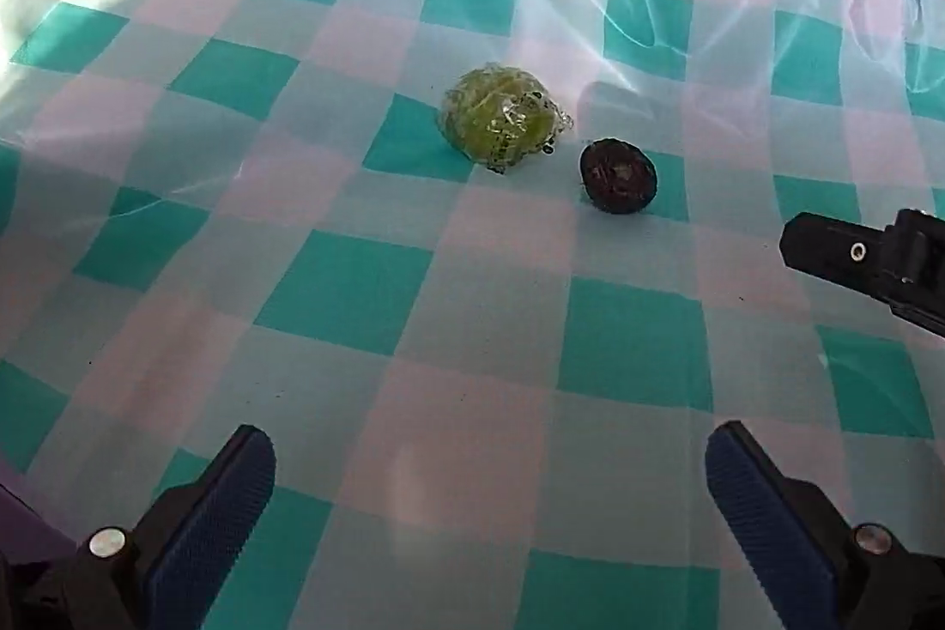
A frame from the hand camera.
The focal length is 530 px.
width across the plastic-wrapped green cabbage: 5.5 cm
